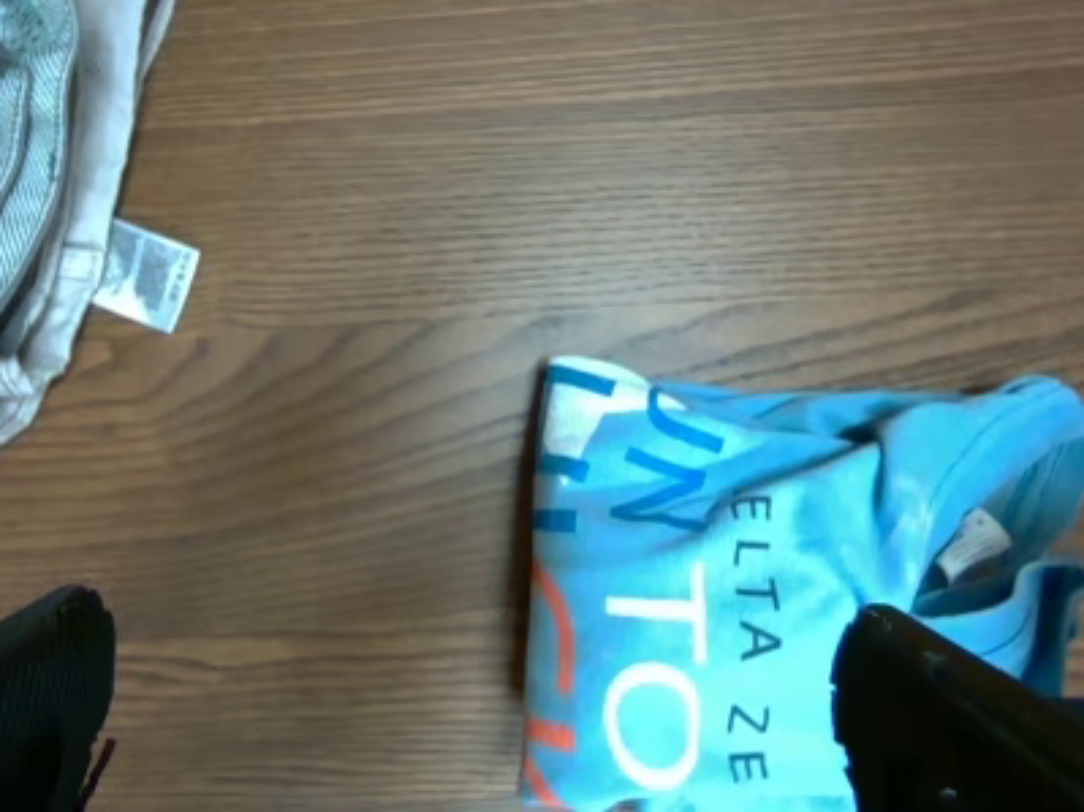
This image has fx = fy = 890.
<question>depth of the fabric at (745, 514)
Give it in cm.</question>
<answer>About 30.2 centimetres</answer>
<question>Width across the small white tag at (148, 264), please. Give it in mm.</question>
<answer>About 34 millimetres</answer>
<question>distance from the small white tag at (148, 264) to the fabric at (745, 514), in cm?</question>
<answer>About 25.3 centimetres</answer>
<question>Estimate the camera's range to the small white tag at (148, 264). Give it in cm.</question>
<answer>About 36.4 centimetres</answer>
